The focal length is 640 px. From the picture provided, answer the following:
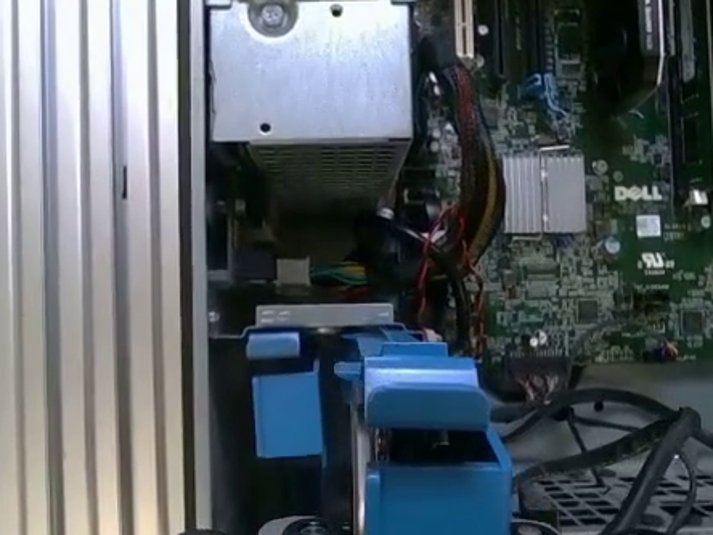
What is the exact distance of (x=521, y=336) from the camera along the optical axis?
0.340 m

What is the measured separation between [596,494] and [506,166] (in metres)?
0.173

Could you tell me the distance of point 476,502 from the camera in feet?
0.329

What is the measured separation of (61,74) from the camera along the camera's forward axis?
1.184 ft

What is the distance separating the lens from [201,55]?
19.5 cm

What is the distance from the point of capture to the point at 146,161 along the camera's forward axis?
14.17 inches

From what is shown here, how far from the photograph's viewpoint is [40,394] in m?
0.343

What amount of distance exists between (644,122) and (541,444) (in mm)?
185

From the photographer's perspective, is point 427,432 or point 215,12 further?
point 215,12

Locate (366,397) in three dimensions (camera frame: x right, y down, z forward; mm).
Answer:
(2, 21, 104)

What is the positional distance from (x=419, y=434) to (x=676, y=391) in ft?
0.995

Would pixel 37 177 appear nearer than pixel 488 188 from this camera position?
No

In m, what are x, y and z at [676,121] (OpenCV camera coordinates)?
(0.174, -0.079, 0.350)

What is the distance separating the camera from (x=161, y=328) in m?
0.351

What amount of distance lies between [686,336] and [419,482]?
0.984 feet

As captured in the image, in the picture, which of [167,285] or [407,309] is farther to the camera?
[167,285]

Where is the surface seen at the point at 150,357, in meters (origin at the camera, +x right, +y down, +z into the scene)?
(-0.115, 0.050, 0.349)

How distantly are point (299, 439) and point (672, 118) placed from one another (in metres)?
0.281

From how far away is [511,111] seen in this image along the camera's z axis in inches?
13.77

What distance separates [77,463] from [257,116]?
0.244m

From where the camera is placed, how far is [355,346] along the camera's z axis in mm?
197

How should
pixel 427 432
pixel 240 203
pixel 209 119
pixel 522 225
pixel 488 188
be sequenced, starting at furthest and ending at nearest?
pixel 522 225, pixel 488 188, pixel 240 203, pixel 209 119, pixel 427 432

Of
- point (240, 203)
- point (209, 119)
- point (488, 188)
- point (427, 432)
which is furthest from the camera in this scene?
point (488, 188)
